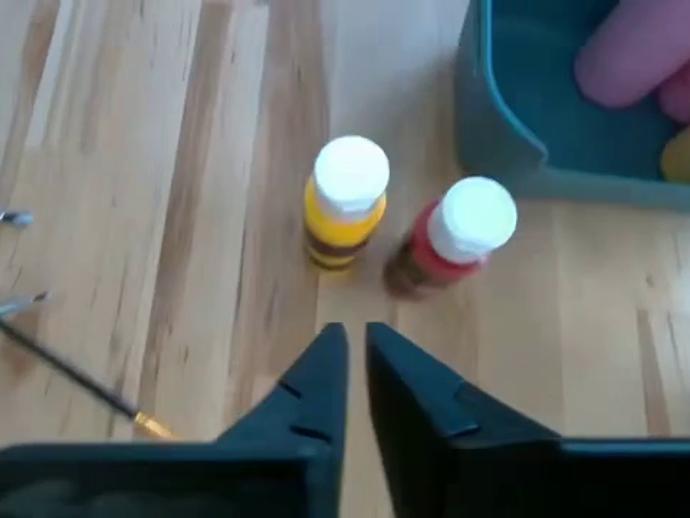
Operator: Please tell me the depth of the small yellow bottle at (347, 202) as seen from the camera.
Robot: 163 millimetres.
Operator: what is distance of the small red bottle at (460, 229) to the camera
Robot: 164 millimetres.
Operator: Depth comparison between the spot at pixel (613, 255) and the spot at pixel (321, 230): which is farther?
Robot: The spot at pixel (613, 255).
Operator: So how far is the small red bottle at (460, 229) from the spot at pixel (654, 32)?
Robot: 173 millimetres.
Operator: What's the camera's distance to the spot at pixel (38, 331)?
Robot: 234 millimetres.
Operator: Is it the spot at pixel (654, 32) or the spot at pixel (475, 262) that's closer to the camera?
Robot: The spot at pixel (475, 262).
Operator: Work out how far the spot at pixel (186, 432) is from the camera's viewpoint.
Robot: 230 millimetres.
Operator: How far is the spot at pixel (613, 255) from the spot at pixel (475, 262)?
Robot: 142 millimetres.
